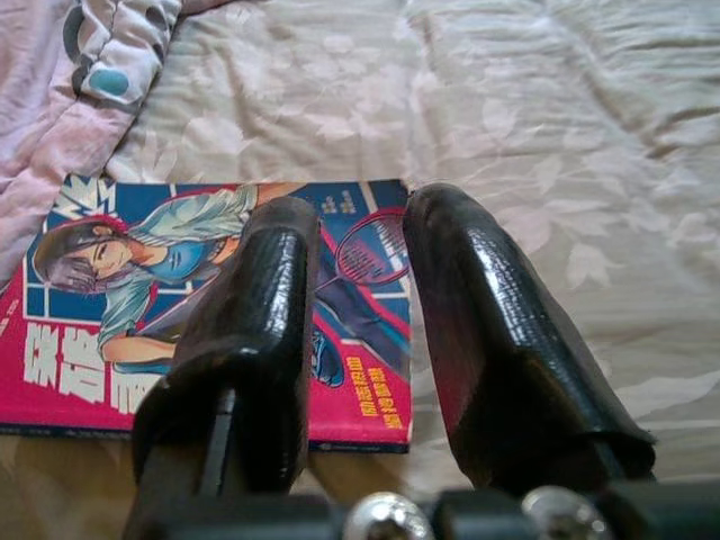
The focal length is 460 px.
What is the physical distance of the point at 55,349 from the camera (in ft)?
0.690

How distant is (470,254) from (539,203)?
230 mm

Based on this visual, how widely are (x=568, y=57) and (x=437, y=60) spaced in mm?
113

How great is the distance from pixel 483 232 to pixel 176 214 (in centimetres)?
22.8

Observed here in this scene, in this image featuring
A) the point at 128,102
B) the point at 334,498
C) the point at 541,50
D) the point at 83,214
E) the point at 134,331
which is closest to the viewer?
the point at 334,498

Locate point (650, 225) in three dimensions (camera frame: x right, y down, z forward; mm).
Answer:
(174, -23, 262)

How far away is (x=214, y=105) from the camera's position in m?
0.350

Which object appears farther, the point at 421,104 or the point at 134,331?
the point at 421,104

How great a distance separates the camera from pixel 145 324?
0.217 meters

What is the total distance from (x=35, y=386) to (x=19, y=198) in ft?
0.403

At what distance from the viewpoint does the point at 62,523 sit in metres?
0.187

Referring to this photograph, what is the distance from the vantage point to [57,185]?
27.0 cm

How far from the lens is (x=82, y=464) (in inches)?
7.59

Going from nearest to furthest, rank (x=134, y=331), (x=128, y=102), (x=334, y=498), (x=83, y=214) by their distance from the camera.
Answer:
1. (x=334, y=498)
2. (x=134, y=331)
3. (x=83, y=214)
4. (x=128, y=102)

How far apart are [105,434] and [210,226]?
117mm

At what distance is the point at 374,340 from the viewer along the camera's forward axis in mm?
207

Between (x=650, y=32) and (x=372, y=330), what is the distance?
398 mm

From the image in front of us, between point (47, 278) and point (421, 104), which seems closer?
point (47, 278)

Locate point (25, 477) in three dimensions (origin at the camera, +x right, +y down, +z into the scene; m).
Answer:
(-0.142, 0.091, 0.192)

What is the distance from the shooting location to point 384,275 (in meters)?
0.229

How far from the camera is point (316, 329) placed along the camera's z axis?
8.33 inches

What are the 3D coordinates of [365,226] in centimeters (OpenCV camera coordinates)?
(0.4, -2.1, 24.7)
